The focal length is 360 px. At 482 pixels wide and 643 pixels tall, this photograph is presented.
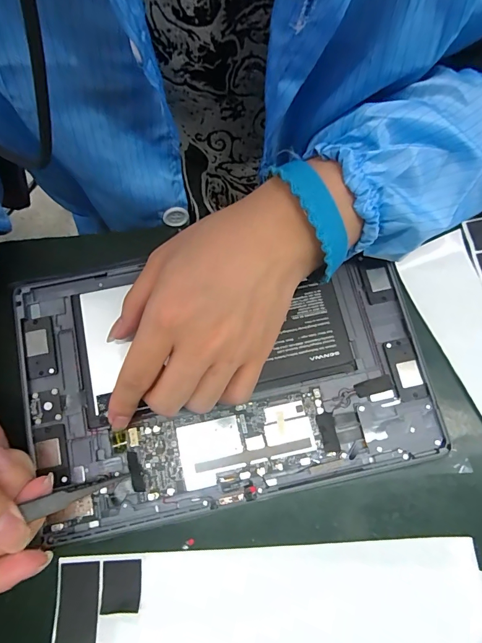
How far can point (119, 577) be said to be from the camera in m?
0.222

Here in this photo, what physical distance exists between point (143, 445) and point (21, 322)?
0.383 ft

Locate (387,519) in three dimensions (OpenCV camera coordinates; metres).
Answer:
(0.099, 0.134, 0.236)

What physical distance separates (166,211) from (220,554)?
9.74 inches

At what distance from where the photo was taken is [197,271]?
0.182m

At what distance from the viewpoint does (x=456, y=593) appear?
0.214 m

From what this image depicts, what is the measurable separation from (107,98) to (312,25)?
11.7 centimetres

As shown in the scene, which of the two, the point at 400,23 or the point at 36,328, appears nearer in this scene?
the point at 400,23

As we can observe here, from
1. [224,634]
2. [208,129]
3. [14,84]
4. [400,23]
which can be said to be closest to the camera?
[400,23]

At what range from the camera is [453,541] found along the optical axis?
0.739ft

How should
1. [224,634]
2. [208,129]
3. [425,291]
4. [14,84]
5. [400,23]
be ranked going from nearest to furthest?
[400,23] → [14,84] → [224,634] → [208,129] → [425,291]

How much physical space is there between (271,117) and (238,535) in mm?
260

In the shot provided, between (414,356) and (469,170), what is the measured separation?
110 mm

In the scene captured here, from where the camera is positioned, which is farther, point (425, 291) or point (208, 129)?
point (425, 291)

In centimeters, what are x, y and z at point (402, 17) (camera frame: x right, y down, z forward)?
(7.1, -13.2, 17.0)

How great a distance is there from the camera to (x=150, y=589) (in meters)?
0.221

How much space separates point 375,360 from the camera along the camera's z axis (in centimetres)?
24.1

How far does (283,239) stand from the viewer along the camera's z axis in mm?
196

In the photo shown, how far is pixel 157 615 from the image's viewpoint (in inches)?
8.60

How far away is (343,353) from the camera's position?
0.240m

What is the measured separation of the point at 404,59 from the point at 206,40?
0.339 feet

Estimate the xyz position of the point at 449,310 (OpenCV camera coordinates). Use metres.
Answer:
(0.177, -0.008, 0.311)
